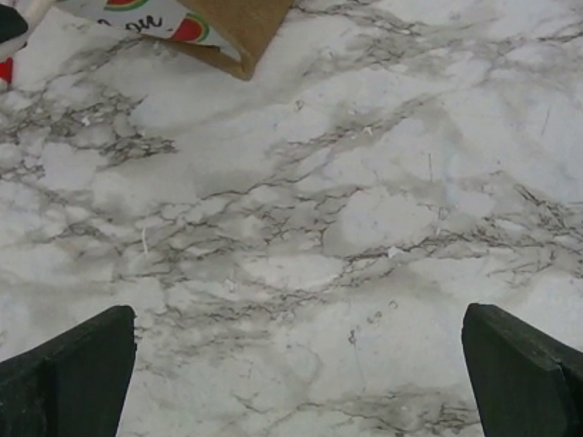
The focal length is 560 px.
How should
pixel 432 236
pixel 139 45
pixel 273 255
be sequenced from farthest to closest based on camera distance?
pixel 139 45, pixel 273 255, pixel 432 236

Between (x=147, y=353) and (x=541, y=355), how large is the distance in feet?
1.195

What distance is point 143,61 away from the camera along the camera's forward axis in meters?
0.473

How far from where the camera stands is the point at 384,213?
0.391 m

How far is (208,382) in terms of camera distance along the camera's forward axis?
0.402 metres

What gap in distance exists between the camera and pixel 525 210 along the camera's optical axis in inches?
14.34

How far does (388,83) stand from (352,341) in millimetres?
189

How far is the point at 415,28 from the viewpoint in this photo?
1.351ft

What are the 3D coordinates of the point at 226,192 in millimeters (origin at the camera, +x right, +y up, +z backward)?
(-49, 19, -428)

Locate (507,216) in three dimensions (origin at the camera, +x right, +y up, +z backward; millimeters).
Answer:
(146, 1, -367)

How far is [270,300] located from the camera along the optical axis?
1.317ft

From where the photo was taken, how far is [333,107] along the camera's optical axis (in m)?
0.417

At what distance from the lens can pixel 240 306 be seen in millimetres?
407

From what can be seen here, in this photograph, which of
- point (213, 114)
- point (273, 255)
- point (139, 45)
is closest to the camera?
point (273, 255)

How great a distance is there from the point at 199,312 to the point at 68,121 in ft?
0.669

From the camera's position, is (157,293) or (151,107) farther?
(151,107)

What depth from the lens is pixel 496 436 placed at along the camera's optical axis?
0.396 feet

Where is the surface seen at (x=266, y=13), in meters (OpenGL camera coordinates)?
(-0.019, 0.153, -0.423)

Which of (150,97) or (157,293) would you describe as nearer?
(157,293)

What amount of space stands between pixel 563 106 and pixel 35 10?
33.0 cm

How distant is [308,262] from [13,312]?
0.251 meters

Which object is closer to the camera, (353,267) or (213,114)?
(353,267)

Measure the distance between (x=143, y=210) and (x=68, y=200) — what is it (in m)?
0.070
